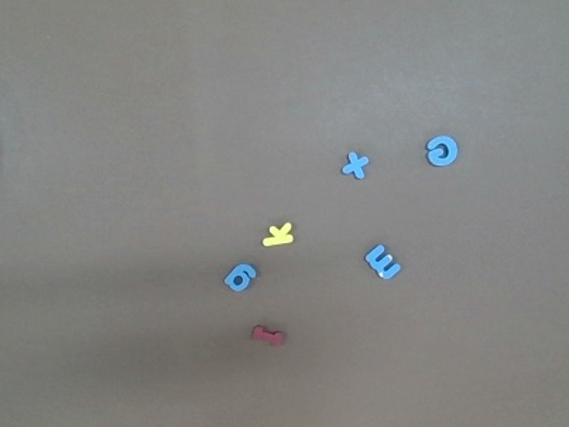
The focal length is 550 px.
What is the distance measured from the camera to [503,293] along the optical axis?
23.59 inches

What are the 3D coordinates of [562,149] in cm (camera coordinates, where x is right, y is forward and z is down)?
(29.9, 58.2, -6.9)

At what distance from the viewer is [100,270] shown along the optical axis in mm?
624

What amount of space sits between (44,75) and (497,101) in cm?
48.7

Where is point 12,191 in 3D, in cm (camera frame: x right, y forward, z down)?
(-30.5, 62.2, -2.4)

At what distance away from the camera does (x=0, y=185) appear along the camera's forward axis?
623 millimetres

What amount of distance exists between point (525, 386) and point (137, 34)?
0.583m

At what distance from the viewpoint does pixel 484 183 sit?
590 mm

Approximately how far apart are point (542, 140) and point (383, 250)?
0.678 feet

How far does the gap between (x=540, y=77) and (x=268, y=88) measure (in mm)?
286

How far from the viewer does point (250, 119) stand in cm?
60.0

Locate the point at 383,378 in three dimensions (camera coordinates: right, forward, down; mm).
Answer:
(114, 615, 190)

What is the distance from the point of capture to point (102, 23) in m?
0.601

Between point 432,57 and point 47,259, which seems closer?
point 432,57

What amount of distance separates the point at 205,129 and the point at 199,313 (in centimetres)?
20.5

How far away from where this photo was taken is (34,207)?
622mm

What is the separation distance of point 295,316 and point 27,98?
1.244 feet

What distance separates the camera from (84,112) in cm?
61.0

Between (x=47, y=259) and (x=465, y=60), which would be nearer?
(x=465, y=60)

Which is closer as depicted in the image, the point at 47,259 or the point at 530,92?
the point at 530,92

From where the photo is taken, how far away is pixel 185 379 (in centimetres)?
62.9
